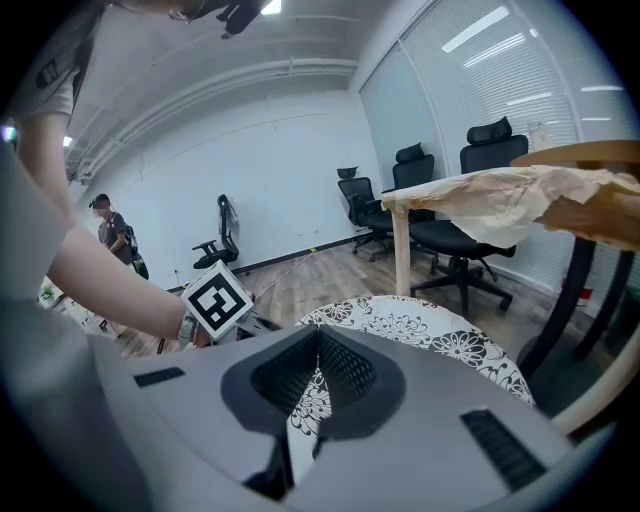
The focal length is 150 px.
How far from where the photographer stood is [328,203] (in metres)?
2.20

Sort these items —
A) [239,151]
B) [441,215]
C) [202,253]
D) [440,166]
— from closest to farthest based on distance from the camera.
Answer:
1. [440,166]
2. [441,215]
3. [239,151]
4. [202,253]

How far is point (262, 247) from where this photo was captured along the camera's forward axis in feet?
7.17

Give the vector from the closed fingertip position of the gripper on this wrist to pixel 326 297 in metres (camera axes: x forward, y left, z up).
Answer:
(1.053, -0.051, -0.295)

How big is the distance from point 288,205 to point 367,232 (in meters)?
1.33

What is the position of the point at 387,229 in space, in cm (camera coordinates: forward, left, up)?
(123.2, -57.4, 20.7)

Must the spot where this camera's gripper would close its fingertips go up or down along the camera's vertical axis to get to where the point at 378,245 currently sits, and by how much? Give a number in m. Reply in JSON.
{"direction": "up", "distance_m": 0.160}

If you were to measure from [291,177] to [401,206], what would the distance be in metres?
2.12

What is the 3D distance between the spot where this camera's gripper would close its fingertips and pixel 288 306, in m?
1.13

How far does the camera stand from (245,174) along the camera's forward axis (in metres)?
1.88

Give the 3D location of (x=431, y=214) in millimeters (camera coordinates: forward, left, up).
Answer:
(892, -765, 270)

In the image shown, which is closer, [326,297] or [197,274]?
[326,297]

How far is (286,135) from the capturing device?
1.84 meters

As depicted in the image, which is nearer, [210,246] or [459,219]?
[459,219]

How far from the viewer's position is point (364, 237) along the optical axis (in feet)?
7.81

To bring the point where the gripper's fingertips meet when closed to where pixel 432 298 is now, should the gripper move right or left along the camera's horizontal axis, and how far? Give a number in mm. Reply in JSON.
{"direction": "right", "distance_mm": 727}

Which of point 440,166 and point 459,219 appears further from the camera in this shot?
point 440,166

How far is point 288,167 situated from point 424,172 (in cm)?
171.6

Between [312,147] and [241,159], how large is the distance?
1.04 metres

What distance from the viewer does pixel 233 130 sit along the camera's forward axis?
1665 millimetres

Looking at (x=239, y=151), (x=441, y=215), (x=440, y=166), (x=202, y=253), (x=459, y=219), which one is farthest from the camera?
(x=202, y=253)

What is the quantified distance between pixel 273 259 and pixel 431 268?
6.623 feet

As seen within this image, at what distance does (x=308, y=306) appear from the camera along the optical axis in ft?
3.61

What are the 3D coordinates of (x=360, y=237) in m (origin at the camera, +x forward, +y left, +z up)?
(2.422, -0.649, 0.261)

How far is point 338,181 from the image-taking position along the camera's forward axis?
2.01 meters

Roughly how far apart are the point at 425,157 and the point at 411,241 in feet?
2.89

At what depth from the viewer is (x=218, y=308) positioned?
15.3 centimetres
